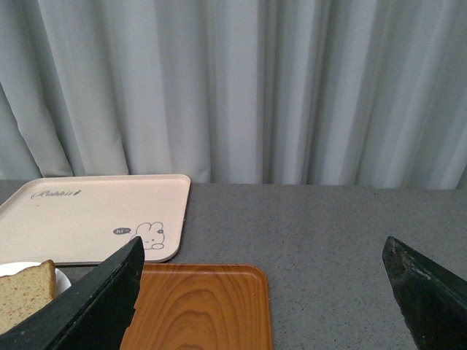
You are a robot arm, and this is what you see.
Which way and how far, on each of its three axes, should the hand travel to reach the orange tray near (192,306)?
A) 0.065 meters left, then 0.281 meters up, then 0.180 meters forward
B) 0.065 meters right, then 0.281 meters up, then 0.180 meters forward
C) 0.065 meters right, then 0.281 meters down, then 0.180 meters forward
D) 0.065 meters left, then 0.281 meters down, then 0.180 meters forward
D
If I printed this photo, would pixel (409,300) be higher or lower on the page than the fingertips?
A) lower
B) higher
A
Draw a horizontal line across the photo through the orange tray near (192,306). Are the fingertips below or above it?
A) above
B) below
A
